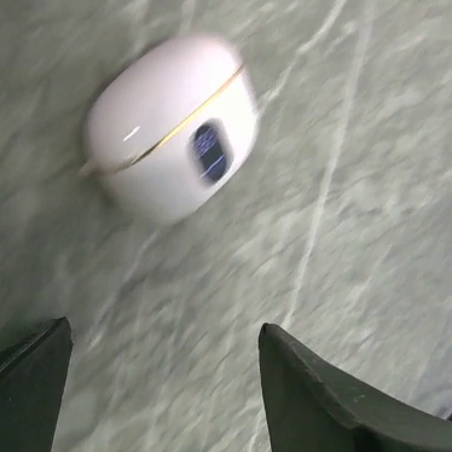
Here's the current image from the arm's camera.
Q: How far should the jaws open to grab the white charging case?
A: 0.054 m.
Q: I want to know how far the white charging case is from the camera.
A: 0.126 m.
